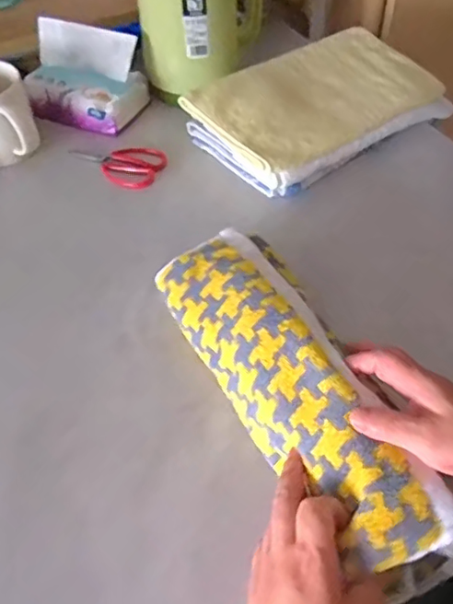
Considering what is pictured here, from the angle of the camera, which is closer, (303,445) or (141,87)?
(303,445)

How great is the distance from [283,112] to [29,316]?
0.369 m

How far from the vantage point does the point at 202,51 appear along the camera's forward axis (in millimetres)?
725

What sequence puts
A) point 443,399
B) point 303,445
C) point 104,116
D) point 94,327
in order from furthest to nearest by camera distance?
point 104,116 → point 94,327 → point 303,445 → point 443,399

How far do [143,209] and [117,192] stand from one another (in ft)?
0.136

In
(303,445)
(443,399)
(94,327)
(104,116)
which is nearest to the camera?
(443,399)

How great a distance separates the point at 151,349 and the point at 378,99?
0.444 metres

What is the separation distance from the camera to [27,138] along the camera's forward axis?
67.8 cm

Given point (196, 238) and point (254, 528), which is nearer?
point (254, 528)

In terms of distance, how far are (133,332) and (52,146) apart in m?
0.312

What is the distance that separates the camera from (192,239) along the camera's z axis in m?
0.643

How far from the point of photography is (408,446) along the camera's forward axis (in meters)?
0.369

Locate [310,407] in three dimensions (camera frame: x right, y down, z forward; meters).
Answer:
(0.062, 0.076, 0.412)

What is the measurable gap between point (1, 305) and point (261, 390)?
29.8cm

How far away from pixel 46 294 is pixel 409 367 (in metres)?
0.376

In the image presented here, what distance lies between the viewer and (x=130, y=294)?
1.953 ft

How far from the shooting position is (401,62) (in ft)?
2.516

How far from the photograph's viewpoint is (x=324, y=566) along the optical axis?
349mm

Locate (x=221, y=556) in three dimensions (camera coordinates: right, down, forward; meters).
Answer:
(-0.002, 0.193, 0.443)

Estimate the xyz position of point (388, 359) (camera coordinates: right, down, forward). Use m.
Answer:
(0.117, 0.041, 0.404)

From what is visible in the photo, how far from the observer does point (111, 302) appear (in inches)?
23.27

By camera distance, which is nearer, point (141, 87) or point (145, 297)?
point (145, 297)

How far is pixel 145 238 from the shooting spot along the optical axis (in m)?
0.641
